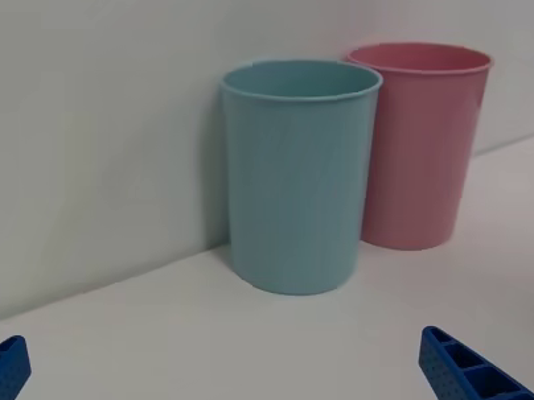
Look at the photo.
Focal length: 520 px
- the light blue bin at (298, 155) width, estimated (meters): 0.143
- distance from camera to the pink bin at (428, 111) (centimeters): 55.6
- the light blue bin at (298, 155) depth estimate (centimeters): 49.2
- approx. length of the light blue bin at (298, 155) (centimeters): 26.6
